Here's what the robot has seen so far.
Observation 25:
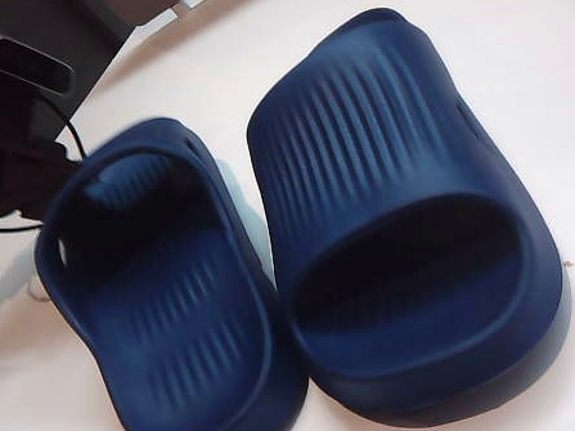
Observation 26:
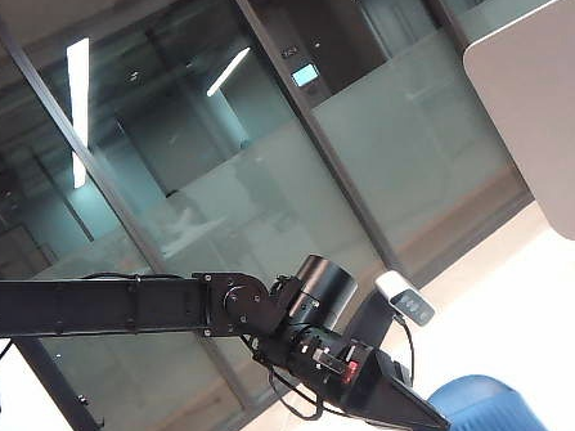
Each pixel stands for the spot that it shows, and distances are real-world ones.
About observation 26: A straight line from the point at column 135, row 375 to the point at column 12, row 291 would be 239.1 centimetres long.
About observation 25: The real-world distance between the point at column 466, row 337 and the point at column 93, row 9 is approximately 376.7 centimetres.
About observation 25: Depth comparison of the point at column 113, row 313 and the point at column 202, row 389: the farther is the point at column 113, row 313.
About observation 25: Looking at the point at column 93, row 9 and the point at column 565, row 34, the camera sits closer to the point at column 565, row 34.
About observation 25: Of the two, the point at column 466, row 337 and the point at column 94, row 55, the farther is the point at column 94, row 55.
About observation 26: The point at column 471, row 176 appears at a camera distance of 346.0 centimetres.
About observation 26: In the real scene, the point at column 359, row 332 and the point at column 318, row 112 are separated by 276.3 centimetres, point to point.
